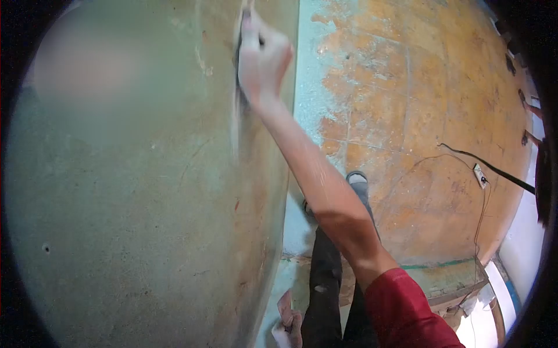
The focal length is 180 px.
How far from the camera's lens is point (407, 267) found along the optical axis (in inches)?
39.21

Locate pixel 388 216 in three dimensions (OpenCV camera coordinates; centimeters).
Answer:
(67.8, 20.5, 92.1)

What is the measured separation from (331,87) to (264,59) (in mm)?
690

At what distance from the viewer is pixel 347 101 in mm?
742

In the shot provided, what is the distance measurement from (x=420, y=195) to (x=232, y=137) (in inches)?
44.69

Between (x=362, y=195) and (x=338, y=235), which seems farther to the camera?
(x=362, y=195)

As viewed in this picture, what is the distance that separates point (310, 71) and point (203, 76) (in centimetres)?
75.2

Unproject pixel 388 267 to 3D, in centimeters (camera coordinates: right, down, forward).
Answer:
(14.5, 11.1, 18.0)

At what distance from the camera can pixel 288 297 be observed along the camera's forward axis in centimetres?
30.7

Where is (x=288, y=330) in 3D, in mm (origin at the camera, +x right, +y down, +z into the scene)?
(26, 338, 304)

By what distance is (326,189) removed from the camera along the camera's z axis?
0.230m

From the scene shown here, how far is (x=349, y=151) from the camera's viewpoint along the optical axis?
2.717 feet

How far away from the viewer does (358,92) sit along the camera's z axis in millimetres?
709

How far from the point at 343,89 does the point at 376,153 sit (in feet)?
1.198

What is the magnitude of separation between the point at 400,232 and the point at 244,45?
126.3 cm

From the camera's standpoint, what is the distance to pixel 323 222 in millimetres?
252

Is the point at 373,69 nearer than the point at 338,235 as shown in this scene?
No

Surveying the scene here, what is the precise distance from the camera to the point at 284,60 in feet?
0.603

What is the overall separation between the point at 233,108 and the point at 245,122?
0.044 m

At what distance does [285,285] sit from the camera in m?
0.916
